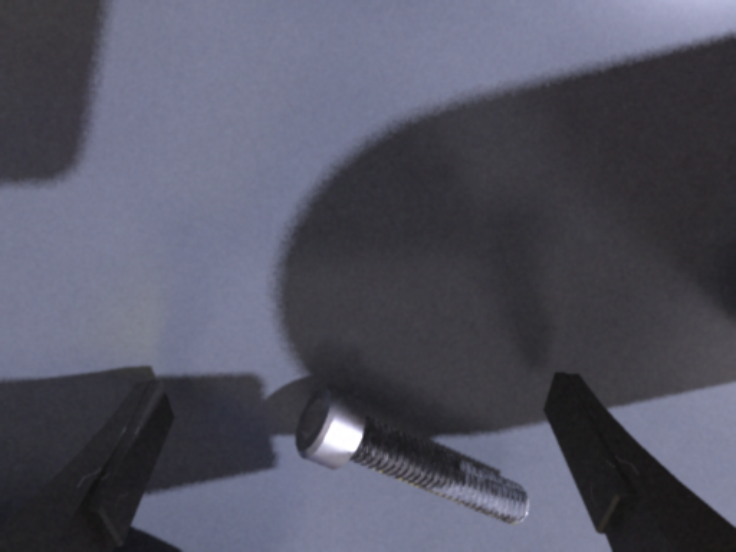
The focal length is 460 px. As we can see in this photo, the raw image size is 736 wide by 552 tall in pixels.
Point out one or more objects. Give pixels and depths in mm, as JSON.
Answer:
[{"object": "bolt", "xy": [400, 456], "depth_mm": 98}]

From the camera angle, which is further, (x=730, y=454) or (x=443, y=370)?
(x=730, y=454)

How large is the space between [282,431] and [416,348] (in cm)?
4.0

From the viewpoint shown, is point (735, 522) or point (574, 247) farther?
point (735, 522)

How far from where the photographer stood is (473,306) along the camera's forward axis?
0.293 ft

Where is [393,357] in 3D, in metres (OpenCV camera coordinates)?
(0.005, 0.017, 0.096)

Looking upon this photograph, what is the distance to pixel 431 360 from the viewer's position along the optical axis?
97 mm

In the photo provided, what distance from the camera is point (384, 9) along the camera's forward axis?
0.199ft

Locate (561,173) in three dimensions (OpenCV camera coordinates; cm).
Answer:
(3.1, -1.7, 7.4)

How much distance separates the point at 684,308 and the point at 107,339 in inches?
4.53

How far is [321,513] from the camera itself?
12.9 cm

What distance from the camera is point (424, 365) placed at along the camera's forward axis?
0.098 metres

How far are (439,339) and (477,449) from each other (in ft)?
0.128

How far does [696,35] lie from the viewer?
64mm

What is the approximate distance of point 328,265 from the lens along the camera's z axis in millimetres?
83

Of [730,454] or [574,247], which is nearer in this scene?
[574,247]

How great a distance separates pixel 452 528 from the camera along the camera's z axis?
0.136m

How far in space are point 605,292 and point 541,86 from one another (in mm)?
43
